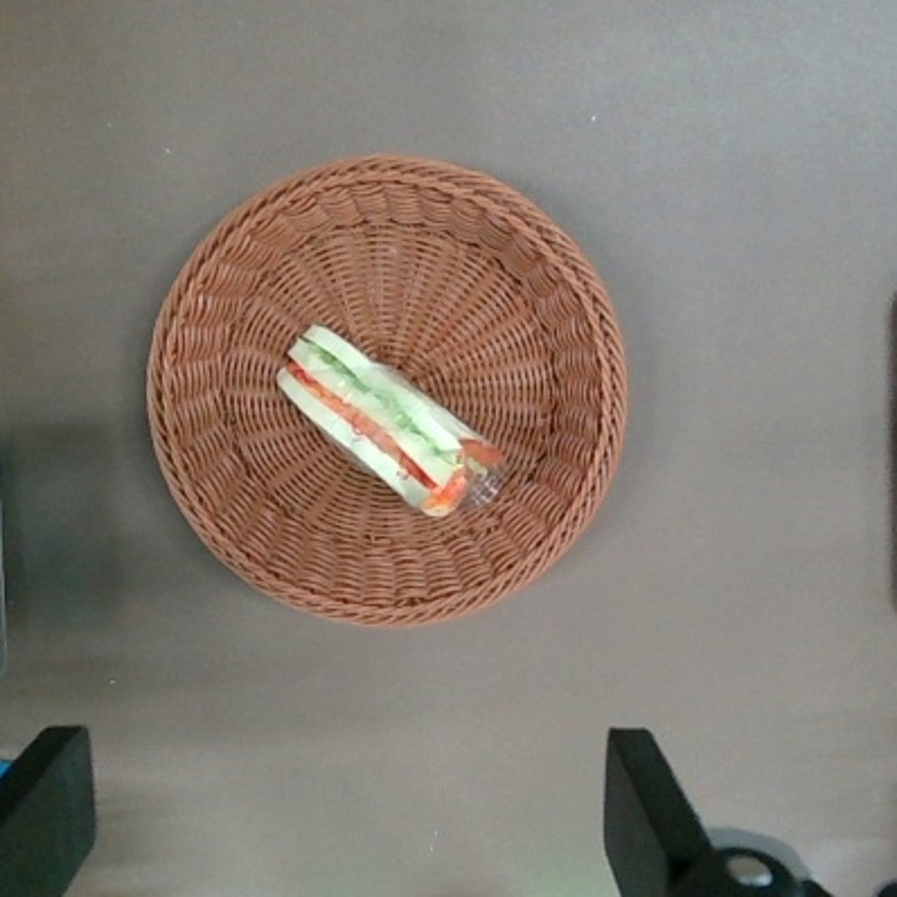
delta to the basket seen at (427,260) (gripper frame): 1.9 cm to the right, then 11.4 cm up, then 41.7 cm forward
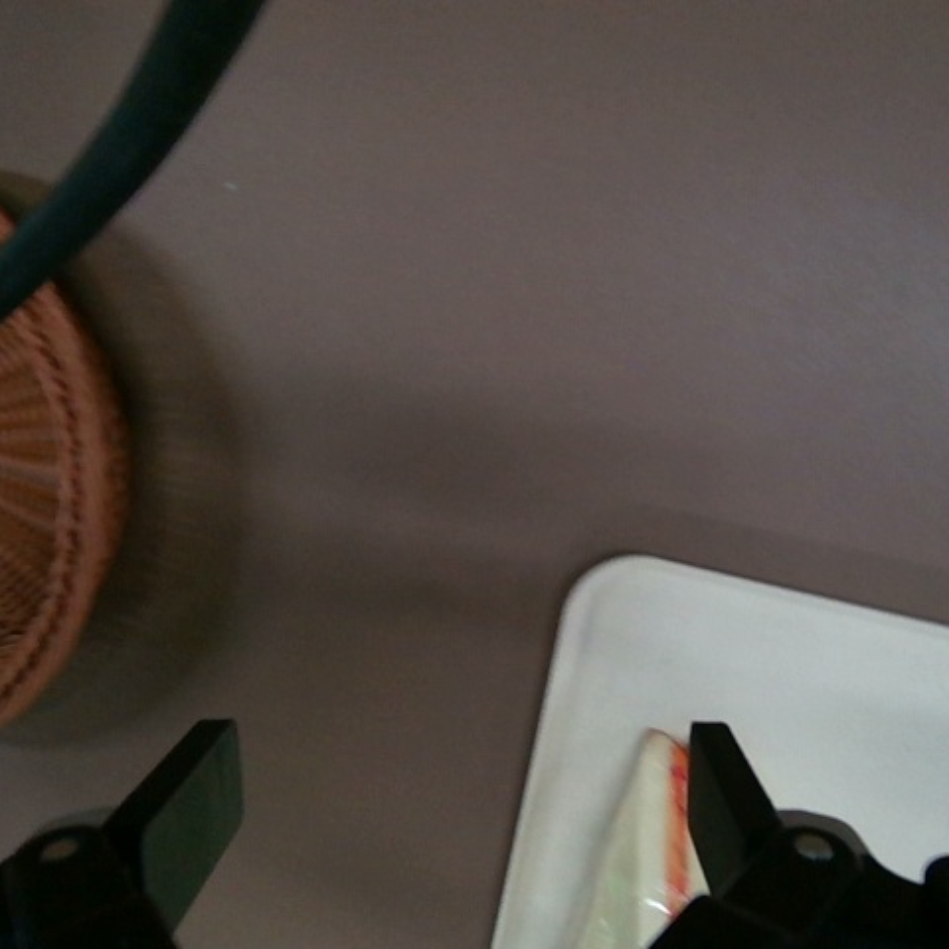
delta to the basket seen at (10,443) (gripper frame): 23.7 cm to the left, then 3.7 cm up, then 21.7 cm forward
